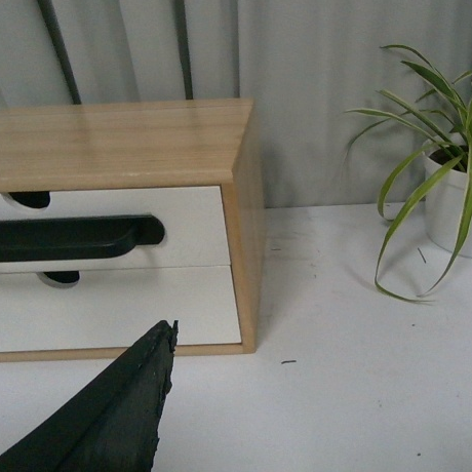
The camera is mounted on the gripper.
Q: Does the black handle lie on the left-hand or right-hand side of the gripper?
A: Hmm, left.
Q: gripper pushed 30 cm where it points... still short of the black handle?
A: nope
